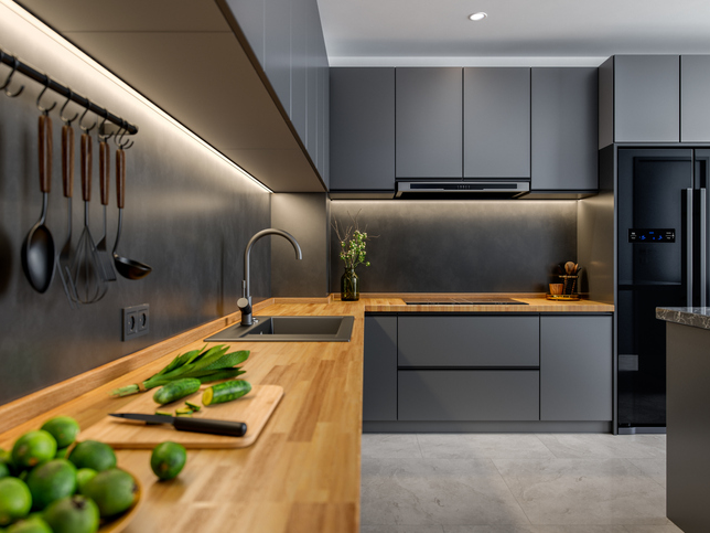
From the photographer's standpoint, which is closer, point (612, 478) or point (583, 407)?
point (612, 478)

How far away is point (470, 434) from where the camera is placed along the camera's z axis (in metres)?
2.85

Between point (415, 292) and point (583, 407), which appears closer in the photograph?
point (583, 407)

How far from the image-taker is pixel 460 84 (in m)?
3.06

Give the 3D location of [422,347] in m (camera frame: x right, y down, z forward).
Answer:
(0.45, 0.53, 2.84)

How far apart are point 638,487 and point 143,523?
2467 mm

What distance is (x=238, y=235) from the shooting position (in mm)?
2445

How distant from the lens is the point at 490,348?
9.27ft

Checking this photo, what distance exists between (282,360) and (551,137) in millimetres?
2605

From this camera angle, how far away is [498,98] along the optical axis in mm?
3049

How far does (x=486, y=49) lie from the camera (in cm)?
323

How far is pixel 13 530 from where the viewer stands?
376 mm

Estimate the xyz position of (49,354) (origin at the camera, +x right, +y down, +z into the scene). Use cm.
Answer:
(-68, 20, 99)

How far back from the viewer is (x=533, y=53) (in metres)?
3.31

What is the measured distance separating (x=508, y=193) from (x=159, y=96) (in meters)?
2.52

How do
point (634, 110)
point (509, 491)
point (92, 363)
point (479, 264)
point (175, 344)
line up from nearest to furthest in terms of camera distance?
point (92, 363)
point (175, 344)
point (509, 491)
point (634, 110)
point (479, 264)

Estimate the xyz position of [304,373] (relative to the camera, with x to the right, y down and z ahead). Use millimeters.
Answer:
(-143, 306, 1247)

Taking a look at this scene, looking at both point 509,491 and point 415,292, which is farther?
point 415,292

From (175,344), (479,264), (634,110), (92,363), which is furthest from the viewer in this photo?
(479,264)

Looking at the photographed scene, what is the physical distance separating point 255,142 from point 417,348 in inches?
66.5

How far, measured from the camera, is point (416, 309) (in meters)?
2.84

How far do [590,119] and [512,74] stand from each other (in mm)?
636

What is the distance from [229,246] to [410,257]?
1.60 m
